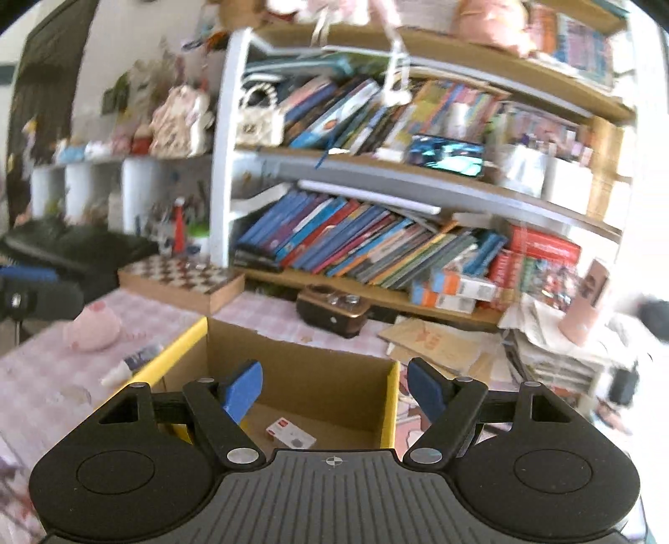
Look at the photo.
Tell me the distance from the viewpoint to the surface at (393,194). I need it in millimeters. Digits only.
711
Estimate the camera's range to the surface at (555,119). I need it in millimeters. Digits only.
502
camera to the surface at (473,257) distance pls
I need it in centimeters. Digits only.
66.8
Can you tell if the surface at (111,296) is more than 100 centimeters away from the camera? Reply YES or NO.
NO
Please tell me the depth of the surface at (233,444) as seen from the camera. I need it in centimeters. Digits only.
5.9
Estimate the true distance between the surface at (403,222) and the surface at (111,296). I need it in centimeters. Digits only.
68.7
